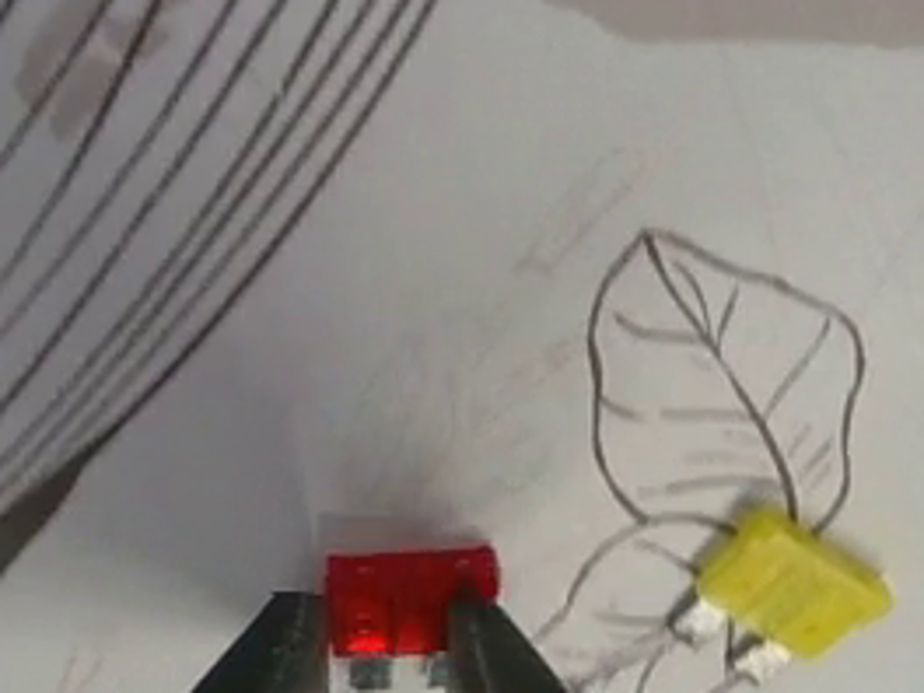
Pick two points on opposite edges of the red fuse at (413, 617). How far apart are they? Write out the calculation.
Actual size ≈ 1.2 cm
Opposite edges: (410, 550), (416, 655)
Size in the image = sqrt((416 - 410)^2 + (655 - 550)^2) = 105 px
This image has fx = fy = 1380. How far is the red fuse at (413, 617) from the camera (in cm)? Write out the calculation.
Depth = focal length * actual size / size in the image = 1380 * 1.2 / 105 = 15.8 cm
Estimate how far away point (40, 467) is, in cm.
14.3
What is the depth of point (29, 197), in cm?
12.9
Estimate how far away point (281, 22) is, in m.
0.121
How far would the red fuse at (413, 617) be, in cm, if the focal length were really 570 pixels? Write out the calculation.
Depth = focal length * actual size / size in the image = 570 * 1.2 / 105 = 6.5 cm
